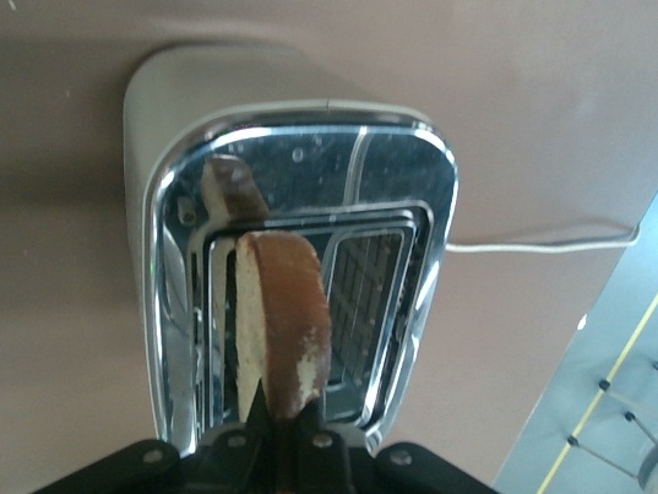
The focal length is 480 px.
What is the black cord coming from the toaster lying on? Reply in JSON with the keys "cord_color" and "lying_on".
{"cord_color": "white, not black", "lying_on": "the brownish surface the toaster is on"}
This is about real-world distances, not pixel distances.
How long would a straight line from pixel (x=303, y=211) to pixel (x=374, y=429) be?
181 mm
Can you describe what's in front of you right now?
A toaster with a shiny metal top sits on a plain brownish surface, with a white cord running off to one side. My gripper is at a slice of bread that is upright at one of the toaster's slots. Beyond the edge of the surface there is a bluish-grey floor with a yellow line and what look like the legs of some furniture.
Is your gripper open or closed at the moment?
Closed on the bread slice.
